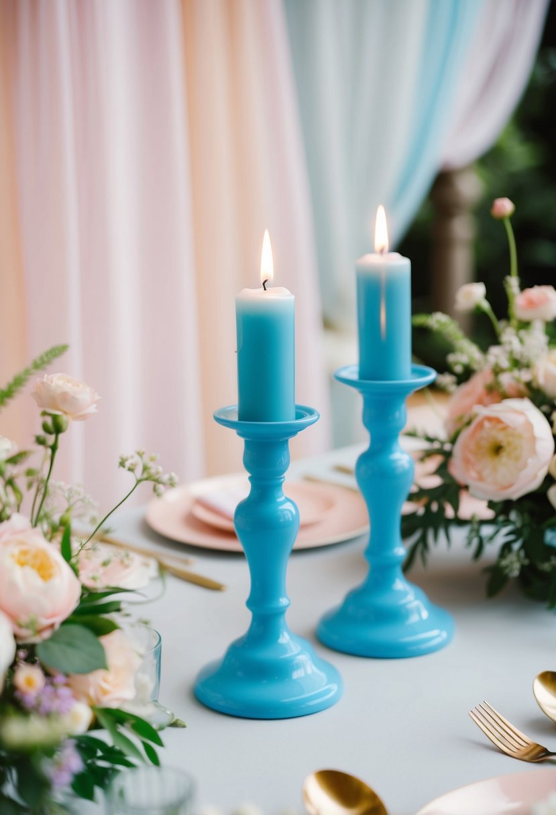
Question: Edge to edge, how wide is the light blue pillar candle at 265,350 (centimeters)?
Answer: 3.9 centimeters.

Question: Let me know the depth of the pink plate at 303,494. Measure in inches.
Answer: 56.3 inches.

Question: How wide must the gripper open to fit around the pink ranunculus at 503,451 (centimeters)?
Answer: 8.4 centimeters.

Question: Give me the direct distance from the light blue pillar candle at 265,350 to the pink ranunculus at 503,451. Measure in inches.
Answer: 10.4 inches.

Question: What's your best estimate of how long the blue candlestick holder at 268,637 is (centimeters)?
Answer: 20.8 centimeters.

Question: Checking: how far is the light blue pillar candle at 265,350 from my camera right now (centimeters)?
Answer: 95.2 centimeters.

